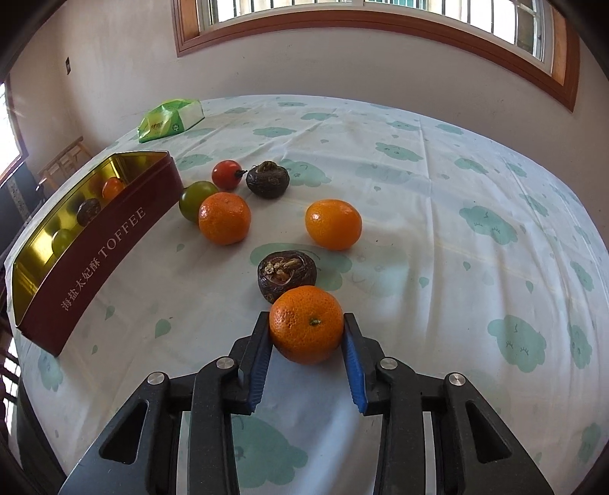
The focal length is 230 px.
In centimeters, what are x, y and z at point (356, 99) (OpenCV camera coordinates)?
(16.3, -50.5, 61.1)

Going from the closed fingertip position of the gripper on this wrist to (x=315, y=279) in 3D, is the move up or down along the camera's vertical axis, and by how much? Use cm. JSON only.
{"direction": "up", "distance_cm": 2.3}

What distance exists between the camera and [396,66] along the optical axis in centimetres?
48.1

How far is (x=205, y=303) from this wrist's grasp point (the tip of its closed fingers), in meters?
0.068

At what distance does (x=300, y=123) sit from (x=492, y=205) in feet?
1.014

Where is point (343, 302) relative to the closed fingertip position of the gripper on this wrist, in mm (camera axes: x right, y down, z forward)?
(22, -9, 11)

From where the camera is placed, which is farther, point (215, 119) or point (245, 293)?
point (215, 119)

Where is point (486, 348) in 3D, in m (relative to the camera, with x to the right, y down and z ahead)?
(0.118, 0.059, 0.110)

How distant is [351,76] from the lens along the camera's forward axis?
560 millimetres

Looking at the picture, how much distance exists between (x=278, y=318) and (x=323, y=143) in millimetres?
255

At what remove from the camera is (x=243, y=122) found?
0.367 metres

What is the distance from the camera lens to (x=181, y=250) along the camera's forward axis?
6.75 inches

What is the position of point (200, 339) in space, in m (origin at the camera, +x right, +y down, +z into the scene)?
(-0.064, 0.049, 0.126)

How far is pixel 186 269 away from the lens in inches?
6.27

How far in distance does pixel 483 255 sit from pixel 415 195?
0.293 feet

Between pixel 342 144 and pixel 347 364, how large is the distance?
0.273m

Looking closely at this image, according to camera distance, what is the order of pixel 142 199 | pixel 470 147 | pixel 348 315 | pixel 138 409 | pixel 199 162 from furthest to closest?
pixel 470 147, pixel 199 162, pixel 142 199, pixel 348 315, pixel 138 409

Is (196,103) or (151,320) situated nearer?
(151,320)

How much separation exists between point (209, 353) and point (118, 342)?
0.257 ft

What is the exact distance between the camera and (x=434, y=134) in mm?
330

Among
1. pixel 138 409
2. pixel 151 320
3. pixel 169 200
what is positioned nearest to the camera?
pixel 138 409

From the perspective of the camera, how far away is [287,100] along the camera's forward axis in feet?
1.486

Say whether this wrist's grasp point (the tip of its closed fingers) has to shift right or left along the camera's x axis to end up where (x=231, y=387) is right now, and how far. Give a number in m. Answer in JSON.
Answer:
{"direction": "left", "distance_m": 0.025}

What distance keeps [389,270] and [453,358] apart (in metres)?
0.074

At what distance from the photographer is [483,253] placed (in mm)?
159

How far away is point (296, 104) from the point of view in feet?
1.391

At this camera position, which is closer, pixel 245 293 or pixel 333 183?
pixel 245 293
